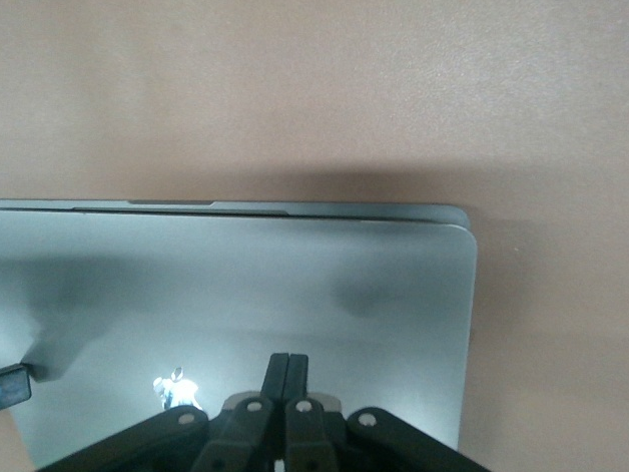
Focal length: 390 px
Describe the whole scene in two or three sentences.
A silver-grey laptop with a shiny apple-shaped logo lies on a plain tan surface. A black gripper reaches in from the bottom of the view, and a small dark object shows at the left edge. Soft shadows fall across the laptop and the surface beside it.
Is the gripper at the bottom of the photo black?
Yes, it is black.
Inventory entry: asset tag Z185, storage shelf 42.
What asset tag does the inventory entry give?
Asset tag Z185.
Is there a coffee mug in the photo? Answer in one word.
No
how far away is the spot at pixel (152, 241) from the camera in this shot
Use centimeters.
Estimated at 21.0 cm.
